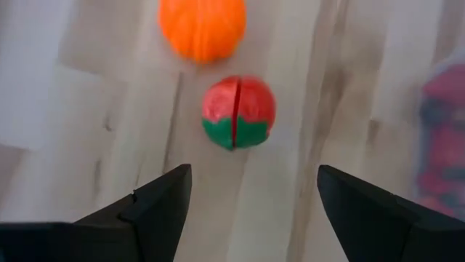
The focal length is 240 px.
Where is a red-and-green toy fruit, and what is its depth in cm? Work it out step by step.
Pixel: (238, 113)
Opposite edges: (202, 112), (275, 112)
Apparent size = 275 − 202 = 73 px
Real size ≈ 4.1 cm
Depth = focal length × real size / apparent size = 240 × 4.1 / 73 = 13.5 cm
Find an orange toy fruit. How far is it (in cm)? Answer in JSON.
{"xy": [202, 27], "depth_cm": 12.6}
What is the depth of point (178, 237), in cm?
9.0
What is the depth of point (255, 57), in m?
0.166
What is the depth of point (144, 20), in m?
0.154
